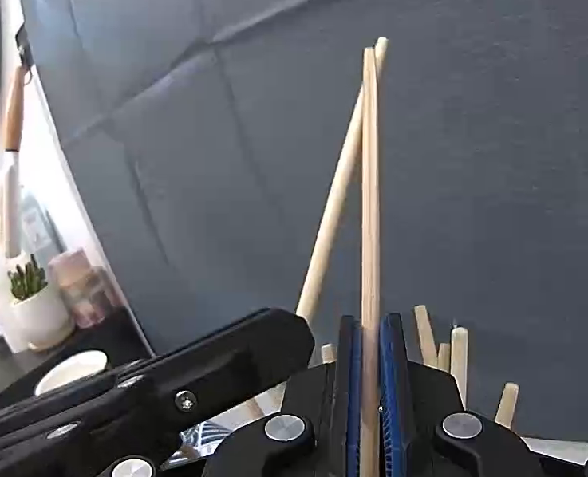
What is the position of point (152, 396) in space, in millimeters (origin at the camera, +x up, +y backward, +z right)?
(-36, -105, -33)

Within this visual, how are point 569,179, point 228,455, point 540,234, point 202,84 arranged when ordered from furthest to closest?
1. point 202,84
2. point 540,234
3. point 569,179
4. point 228,455

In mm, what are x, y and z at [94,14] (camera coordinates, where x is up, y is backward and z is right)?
(205, -404, -195)

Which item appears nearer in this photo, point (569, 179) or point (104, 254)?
point (569, 179)

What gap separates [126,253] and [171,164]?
0.198 m

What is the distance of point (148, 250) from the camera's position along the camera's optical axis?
0.518 metres

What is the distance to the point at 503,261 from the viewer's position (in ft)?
0.804

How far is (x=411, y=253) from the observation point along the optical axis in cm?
28.4

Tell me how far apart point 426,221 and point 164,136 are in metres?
0.240

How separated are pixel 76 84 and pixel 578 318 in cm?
51.1

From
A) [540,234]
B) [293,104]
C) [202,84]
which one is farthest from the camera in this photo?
[202,84]

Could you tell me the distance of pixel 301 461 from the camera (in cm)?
7.8

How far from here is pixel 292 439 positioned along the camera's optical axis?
78 millimetres

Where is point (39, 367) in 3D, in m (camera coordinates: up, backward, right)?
(-0.170, -0.571, -0.338)

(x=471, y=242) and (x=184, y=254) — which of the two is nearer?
(x=471, y=242)

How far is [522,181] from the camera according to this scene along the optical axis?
0.217 metres

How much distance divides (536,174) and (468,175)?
0.036 meters

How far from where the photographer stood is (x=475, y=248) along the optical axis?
252 mm

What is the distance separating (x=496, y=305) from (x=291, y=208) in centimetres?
14.9

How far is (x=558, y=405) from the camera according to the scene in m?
0.263

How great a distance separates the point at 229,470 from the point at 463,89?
20.1 centimetres

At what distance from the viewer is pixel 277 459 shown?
0.076 meters

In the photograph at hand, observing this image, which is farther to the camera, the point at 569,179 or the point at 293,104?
the point at 293,104
